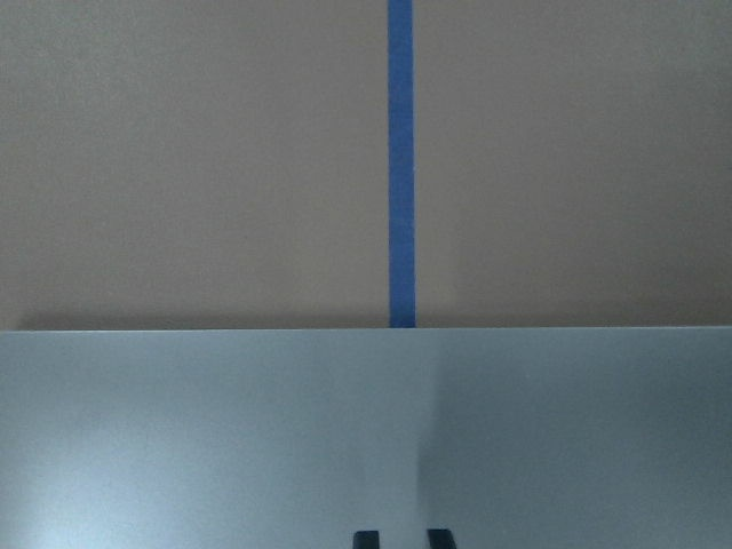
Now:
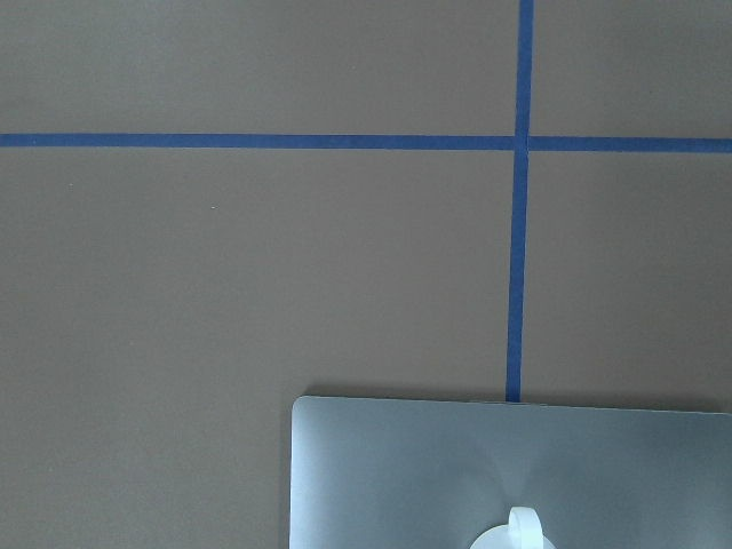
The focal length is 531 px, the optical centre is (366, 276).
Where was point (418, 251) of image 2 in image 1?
[228, 72]
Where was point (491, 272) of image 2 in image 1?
[356, 103]
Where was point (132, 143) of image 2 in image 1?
out of view
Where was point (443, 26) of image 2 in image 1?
out of view
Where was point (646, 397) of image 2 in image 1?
[642, 310]
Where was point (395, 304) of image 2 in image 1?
[189, 167]
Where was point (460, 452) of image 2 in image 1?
[308, 429]
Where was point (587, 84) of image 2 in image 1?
out of view
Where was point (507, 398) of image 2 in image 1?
[394, 326]
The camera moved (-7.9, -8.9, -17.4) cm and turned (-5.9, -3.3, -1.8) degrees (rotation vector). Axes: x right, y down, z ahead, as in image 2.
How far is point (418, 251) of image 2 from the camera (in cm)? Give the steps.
In image 1: (228, 72)
Lens distortion: small
With the camera's turn undone = (228, 72) rotated by (5.9, 3.3, 1.8) degrees = (262, 6)
Disparity in y = 6 - 251 = -245 px
Pixels from centre = 6 - 276 = -270 px
Depth = (focal length * move down - pixels from centre * move ahead) / disparity = (531 * (-8.9) - (-270) * (-17.4)) / (-245) = (-4725.9 - 4698) / (-245) = -9423.9 / (-245) = 38.5 cm
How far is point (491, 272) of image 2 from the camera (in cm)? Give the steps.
In image 1: (356, 103)
Lens distortion: small
With the camera's turn undone = (356, 103) rotated by (5.9, 3.3, 1.8) degrees = (393, 40)
Disparity in y = 40 - 272 = -232 px
Pixels from centre = 40 - 276 = -236 px
Depth = (focal length * move down - pixels from centre * move ahead) / disparity = (531 * (-8.9) - (-236) * (-17.4)) / (-232) = (-4725.9 - 4106.4) / (-232) = -8832.3 / (-232) = 38.1 cm
